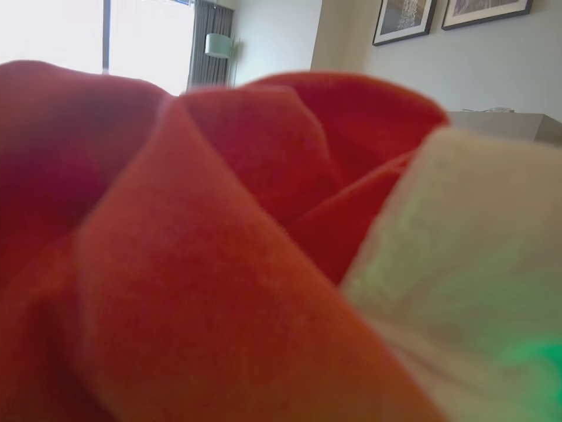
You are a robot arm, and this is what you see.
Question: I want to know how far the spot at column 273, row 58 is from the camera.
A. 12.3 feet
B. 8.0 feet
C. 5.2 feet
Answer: B

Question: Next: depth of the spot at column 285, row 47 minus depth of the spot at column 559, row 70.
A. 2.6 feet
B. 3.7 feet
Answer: B

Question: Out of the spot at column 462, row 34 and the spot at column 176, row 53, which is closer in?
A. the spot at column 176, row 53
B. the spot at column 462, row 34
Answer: B

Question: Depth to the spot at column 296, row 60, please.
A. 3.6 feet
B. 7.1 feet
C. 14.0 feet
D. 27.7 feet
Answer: B

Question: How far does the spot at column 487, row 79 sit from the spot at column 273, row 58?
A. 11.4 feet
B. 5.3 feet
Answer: B

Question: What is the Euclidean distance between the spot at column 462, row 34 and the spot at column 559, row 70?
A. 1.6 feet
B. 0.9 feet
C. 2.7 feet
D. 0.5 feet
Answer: A

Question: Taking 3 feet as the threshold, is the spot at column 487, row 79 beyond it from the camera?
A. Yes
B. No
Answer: A

